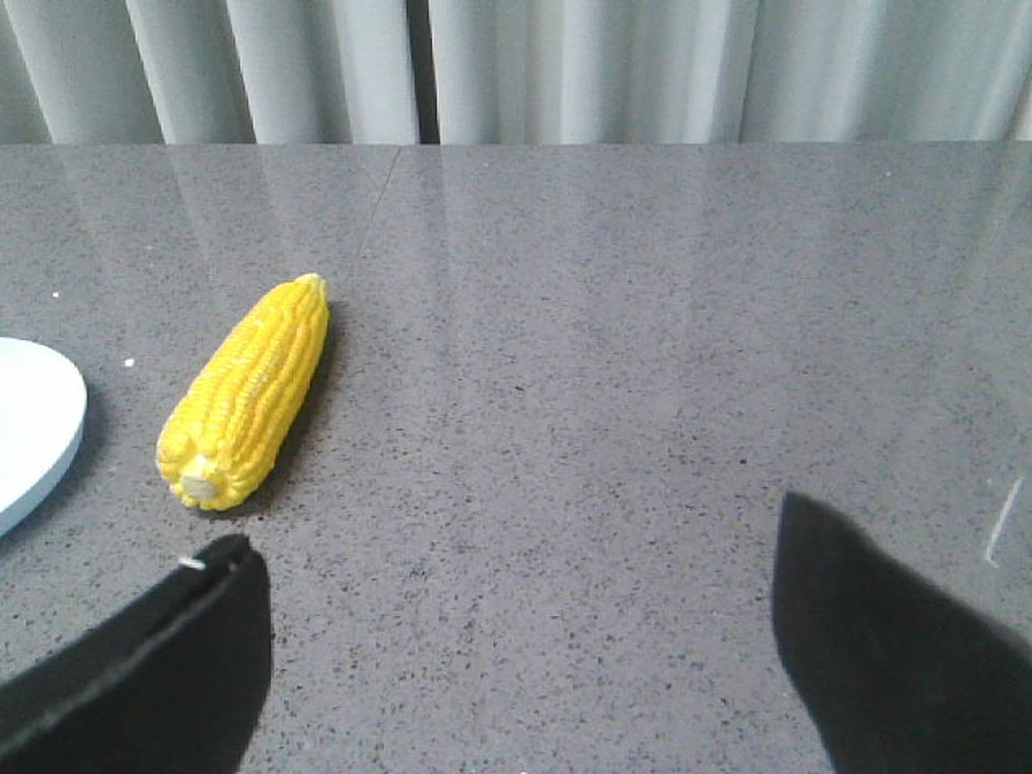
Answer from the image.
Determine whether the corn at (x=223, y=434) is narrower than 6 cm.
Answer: Yes.
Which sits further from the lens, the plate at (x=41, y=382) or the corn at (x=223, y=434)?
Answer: The plate.
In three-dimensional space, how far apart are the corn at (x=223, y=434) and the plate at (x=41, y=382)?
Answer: 15.5 cm.
